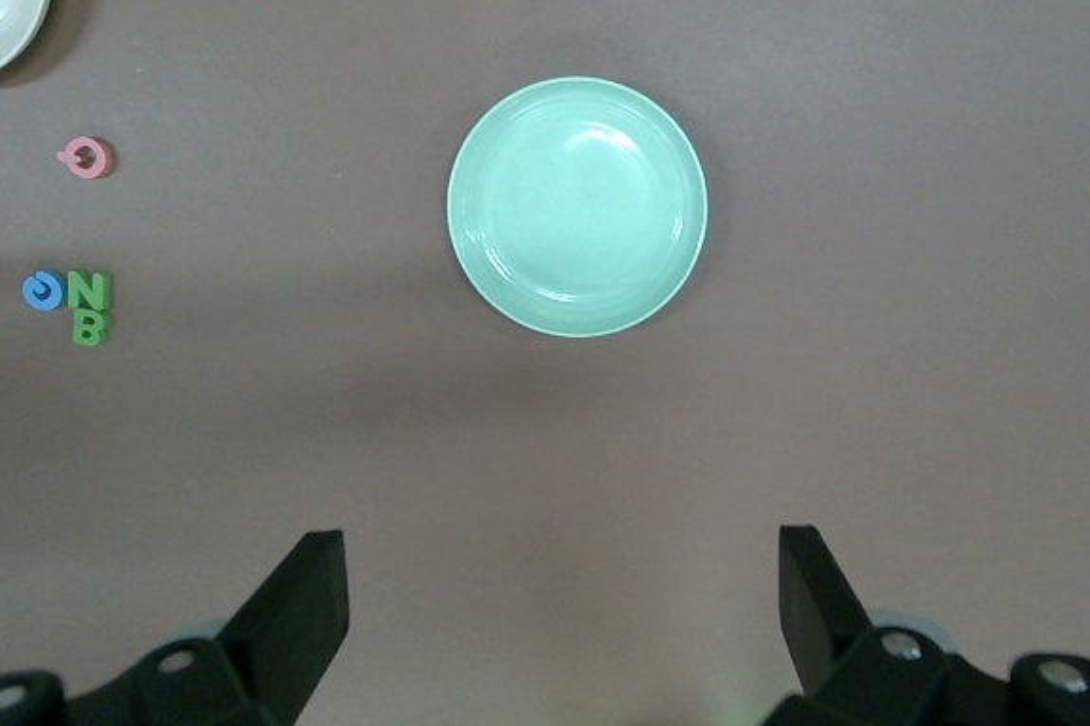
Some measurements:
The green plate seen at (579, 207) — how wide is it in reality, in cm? Close to 20.0 centimetres.
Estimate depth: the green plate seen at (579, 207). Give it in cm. That's 58.1 centimetres.
